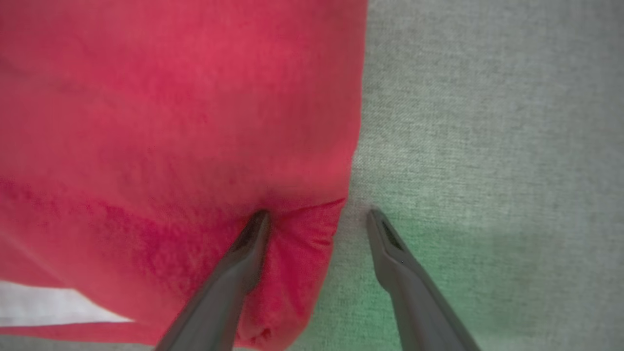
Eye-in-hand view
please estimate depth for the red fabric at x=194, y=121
~9.5 centimeters
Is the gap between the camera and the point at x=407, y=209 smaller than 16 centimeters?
Yes
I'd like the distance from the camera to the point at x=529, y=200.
~9.3 centimeters
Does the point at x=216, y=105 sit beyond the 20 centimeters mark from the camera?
No
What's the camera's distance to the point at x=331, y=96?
~9.3 centimeters
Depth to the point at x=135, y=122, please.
~9.6 centimeters
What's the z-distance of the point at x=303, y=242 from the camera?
~9.4 centimeters
